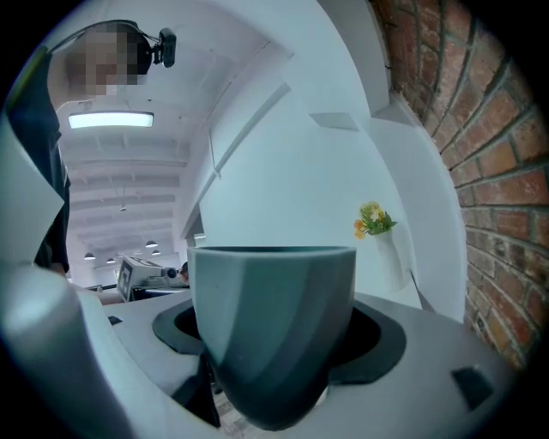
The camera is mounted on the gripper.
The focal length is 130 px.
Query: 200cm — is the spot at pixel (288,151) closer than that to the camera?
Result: yes
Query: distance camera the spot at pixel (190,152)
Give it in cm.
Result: I'd estimate 238.2cm.
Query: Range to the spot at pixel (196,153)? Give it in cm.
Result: It's roughly 201.7cm from the lens.
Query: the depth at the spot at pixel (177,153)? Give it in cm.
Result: 232.3cm.
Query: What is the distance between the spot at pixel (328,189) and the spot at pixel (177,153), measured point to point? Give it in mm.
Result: Estimated: 3314mm.
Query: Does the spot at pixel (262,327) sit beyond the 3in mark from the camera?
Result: no
